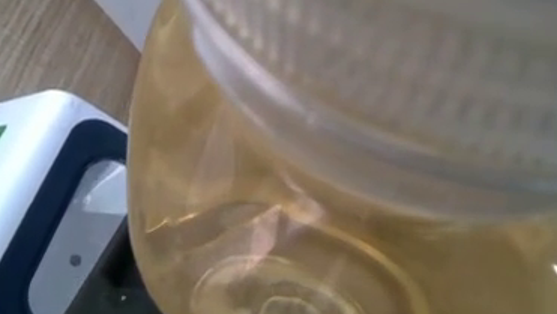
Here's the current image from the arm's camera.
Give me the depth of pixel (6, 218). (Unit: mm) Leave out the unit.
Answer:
162
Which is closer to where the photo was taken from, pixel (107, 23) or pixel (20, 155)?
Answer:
pixel (20, 155)
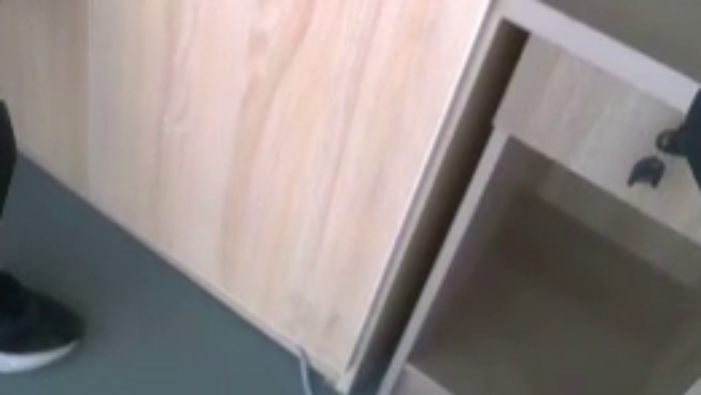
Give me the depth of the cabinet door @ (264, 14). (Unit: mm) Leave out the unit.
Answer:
760
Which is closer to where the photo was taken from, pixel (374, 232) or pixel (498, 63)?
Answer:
pixel (498, 63)
